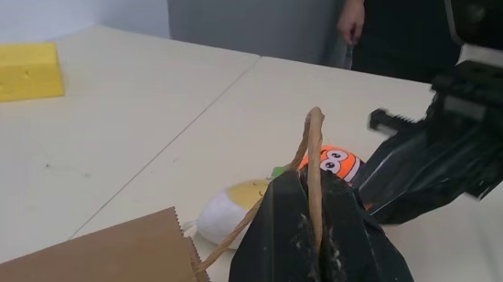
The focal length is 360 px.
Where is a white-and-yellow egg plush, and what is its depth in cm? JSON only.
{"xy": [225, 211], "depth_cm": 27.1}
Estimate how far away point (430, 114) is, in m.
0.156
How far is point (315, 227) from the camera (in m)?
0.067
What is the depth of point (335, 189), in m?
0.076
